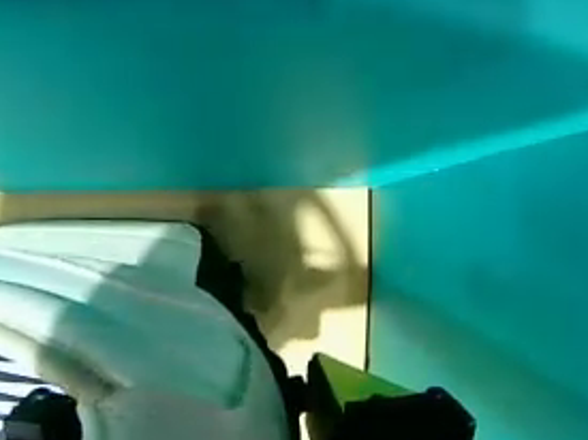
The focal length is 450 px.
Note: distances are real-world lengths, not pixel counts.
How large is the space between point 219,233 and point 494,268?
0.097 meters

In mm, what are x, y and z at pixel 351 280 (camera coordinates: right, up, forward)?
(23, -24, 174)

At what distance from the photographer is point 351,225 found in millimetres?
173

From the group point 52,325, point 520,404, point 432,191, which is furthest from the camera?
point 432,191

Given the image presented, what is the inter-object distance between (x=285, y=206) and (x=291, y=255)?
1.8 cm

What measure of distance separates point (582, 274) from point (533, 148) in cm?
2.8

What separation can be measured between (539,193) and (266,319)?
0.113 m

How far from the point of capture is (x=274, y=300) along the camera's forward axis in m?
0.169

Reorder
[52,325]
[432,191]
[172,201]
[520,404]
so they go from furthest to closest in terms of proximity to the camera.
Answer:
[172,201] > [432,191] > [520,404] > [52,325]

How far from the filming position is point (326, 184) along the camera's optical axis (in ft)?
0.515

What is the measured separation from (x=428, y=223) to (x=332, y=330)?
6.5 cm

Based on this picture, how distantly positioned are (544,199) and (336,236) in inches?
3.77

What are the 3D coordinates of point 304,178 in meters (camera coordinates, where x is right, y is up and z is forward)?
(0.003, 0.013, 0.142)

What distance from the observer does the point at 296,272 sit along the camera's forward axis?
0.556 feet

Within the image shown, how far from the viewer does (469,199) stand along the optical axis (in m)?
0.111

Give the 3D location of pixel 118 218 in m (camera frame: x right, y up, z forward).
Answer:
(-0.063, 0.000, 0.154)

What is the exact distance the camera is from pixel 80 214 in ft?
0.493

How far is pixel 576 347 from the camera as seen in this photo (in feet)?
0.242

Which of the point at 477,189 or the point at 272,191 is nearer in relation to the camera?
the point at 477,189

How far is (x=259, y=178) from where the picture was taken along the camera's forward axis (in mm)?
138

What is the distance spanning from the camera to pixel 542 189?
0.275 feet

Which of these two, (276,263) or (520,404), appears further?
(276,263)

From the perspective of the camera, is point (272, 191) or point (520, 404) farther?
point (272, 191)
